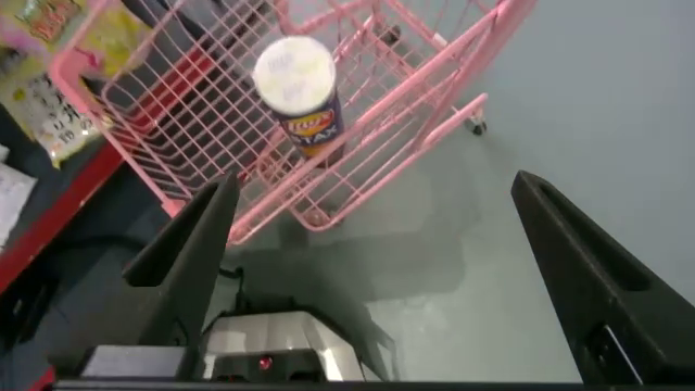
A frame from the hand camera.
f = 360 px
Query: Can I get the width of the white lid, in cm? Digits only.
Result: 7.0
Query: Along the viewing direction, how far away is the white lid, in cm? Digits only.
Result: 30.8
